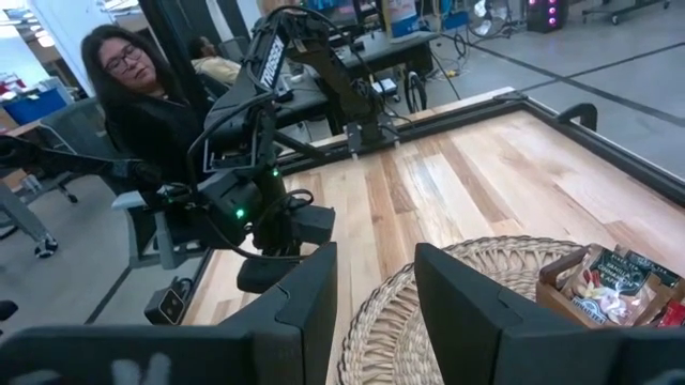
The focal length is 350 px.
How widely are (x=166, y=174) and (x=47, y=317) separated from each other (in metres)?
2.01

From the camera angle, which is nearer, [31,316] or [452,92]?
[31,316]

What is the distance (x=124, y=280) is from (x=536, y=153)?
2.57 metres

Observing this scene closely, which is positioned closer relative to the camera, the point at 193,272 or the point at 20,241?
the point at 193,272

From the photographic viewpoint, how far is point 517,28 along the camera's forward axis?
476.8cm

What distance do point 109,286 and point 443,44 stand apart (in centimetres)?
512.7

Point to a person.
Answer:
(127, 96)

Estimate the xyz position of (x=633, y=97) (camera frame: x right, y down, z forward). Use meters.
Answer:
(2.088, -0.702, 2.471)

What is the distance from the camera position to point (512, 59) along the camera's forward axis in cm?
396.5

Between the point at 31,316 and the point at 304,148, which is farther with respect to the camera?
the point at 31,316

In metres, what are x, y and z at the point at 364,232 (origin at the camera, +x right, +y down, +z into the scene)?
(0.036, 0.064, 0.594)

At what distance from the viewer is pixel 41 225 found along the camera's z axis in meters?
3.10

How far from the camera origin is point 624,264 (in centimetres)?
31.1

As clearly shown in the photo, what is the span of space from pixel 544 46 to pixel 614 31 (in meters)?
0.68

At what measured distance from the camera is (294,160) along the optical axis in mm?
905

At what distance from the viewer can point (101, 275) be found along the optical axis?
247.1 cm

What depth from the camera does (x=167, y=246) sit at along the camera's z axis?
4.481 ft

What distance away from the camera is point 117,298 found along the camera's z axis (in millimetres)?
2158
